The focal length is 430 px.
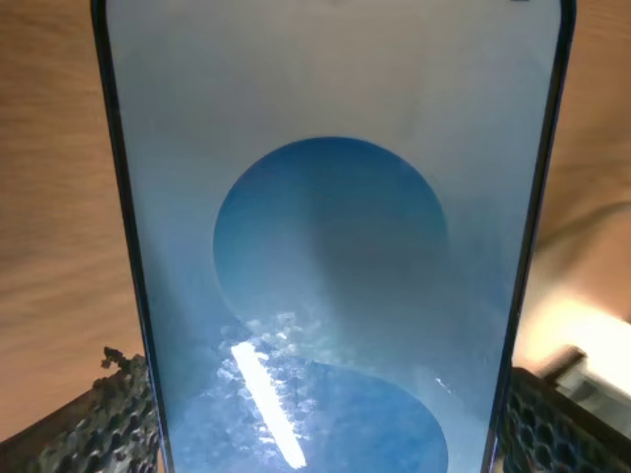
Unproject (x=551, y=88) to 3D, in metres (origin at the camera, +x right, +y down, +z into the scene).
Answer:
(0.040, -0.025, 0.069)

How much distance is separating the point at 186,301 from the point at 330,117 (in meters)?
0.043

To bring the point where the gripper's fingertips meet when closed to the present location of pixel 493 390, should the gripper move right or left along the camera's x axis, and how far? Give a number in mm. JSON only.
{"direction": "right", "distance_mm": 34}

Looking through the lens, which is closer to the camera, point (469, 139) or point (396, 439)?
point (469, 139)

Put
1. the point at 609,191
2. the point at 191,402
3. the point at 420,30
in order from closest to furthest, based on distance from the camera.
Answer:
the point at 420,30, the point at 191,402, the point at 609,191

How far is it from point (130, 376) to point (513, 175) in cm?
7.8

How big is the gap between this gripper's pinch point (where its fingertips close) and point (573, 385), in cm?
66.8

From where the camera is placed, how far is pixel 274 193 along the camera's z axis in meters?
0.076

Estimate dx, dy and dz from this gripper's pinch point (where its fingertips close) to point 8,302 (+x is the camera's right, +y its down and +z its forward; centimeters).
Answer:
(-8.9, -1.6, 2.7)

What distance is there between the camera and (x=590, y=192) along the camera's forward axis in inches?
12.73

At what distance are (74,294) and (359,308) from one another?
0.094 m

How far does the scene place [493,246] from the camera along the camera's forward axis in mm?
78

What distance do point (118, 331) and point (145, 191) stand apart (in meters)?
0.088

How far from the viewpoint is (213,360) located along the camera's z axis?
86 millimetres

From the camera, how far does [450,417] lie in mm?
90

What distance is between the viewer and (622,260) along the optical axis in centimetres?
49.1

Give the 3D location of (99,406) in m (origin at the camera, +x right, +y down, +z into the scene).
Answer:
(-0.033, 0.026, 0.067)

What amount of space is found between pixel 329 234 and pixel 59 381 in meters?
0.118

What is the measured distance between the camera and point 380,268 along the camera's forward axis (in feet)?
0.263

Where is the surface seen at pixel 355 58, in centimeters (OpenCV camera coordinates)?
(0.7, -2.9, 6.9)

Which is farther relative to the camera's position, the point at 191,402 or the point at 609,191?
the point at 609,191

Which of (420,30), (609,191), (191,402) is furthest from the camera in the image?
(609,191)

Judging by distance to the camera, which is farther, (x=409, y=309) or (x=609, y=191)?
(x=609, y=191)

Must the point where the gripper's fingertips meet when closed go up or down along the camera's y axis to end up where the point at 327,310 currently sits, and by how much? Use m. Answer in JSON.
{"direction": "up", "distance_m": 0.020}

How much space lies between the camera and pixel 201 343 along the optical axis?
0.279 feet

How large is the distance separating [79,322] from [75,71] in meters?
0.076

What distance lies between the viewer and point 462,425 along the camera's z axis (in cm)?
9.0
